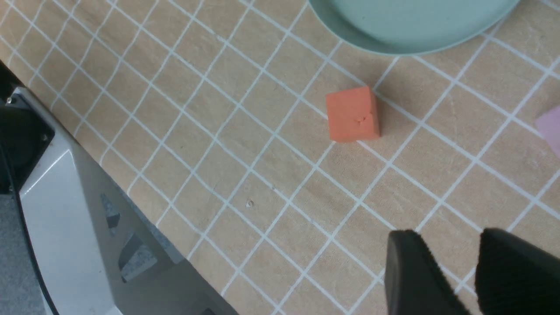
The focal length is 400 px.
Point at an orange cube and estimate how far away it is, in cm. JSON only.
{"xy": [351, 103], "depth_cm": 30.1}
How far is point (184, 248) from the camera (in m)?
0.385
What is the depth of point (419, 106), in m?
0.315
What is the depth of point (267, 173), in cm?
35.8
